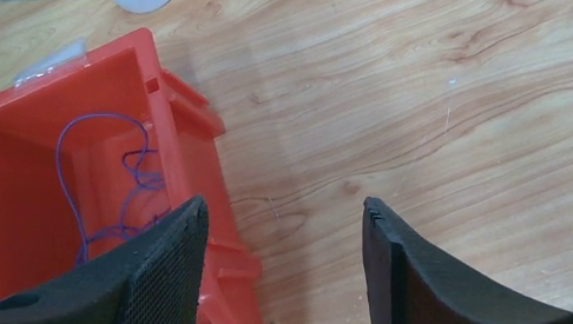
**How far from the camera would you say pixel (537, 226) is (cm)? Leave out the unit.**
25.3

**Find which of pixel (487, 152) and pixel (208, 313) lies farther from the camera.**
pixel (487, 152)

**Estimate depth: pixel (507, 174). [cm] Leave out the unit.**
26.2

